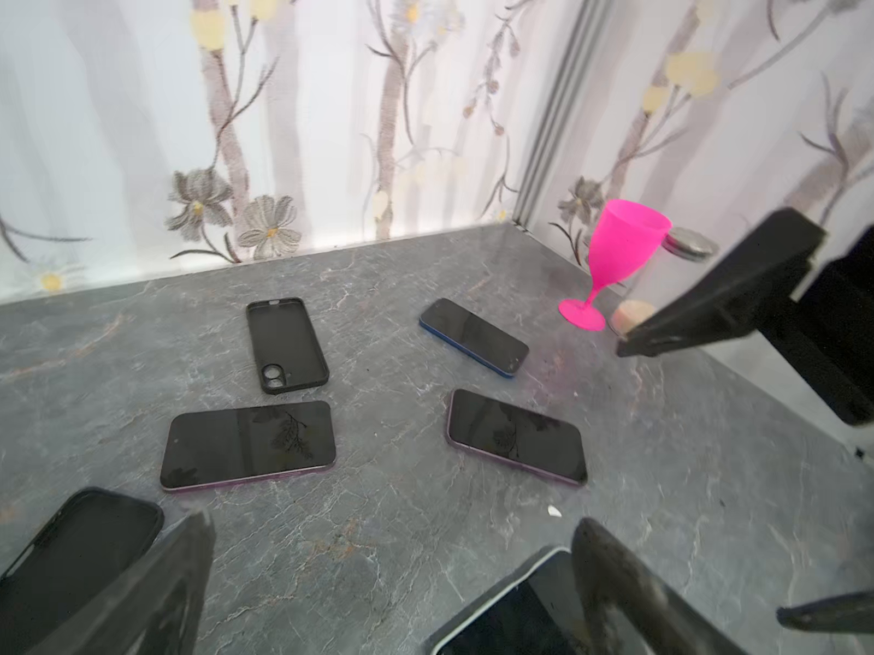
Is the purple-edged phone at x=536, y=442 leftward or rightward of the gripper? right
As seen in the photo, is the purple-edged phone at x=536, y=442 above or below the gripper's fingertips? above
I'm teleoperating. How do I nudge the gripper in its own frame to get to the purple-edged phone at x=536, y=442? 0.155 meters right, 0.192 meters down and 0.231 meters forward
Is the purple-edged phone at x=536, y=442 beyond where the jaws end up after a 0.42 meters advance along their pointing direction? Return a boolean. false
